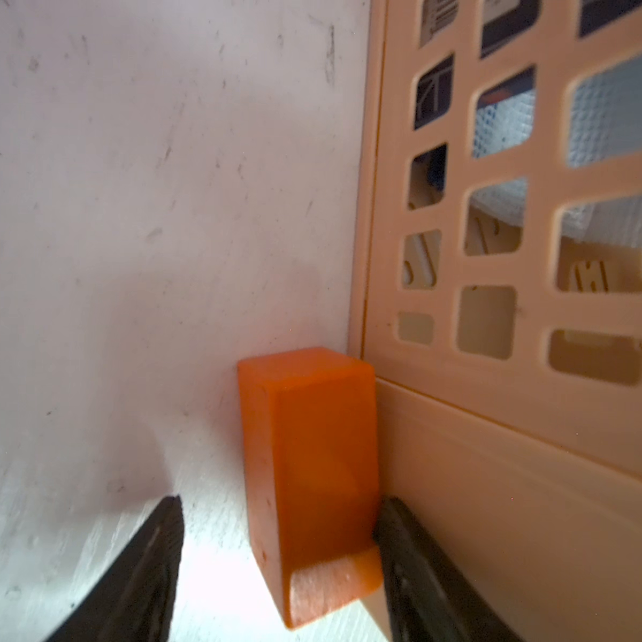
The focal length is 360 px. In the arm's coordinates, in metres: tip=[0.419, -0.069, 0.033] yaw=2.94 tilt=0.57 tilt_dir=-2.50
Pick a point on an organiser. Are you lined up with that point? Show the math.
Organiser: at (539, 472)
Where the gripper would land: (275, 518)
Gap right in the image ≈ 0.031 m
Gap up in the image ≈ 0.026 m
Image right, in the arm's axes = (cos(yaw), sin(yaw)) = (cos(2.94), sin(2.94)) = (-0.980, 0.200)
Image up, in the arm's axes = (-sin(yaw), cos(yaw)) = (-0.200, -0.980)
Move = gap right × image right + gap up × image up = 0.031 × (-0.980, 0.200) + 0.026 × (-0.200, -0.980) = (-0.036, -0.019) m
Goal = tip + move = (0.419, -0.069) + (-0.036, -0.019) = (0.383, -0.088) m
Length of the move = √((-0.036)² + (-0.019)²) = 0.041 m
Lined up (within 0.02 m)? 0.041 ≥ 0.02, so no
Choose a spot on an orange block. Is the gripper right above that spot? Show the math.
Orange block: at (312, 444)
Where the gripper would land: (275, 518)
Gap right in the image ≈ 0.007 m
Gap up in the image ≈ 0.021 m
Image right, in the arm's axes = (cos(yaw), sin(yaw)) = (cos(2.94), sin(2.94)) = (-0.980, 0.200)
Image up, in the arm's axes = (-sin(yaw), cos(yaw)) = (-0.200, -0.980)
Move = gap right × image right + gap up × image up = 0.007 × (-0.980, 0.200) + 0.021 × (-0.200, -0.980) = (-0.011, -0.019) m
Goal = tip + move = (0.419, -0.069) + (-0.011, -0.019) = (0.408, -0.088) m
Length of the move = √((-0.011)² + (-0.019)²) = 0.022 m
Lined up (within 0.02 m)? 0.022 ≥ 0.02, so no
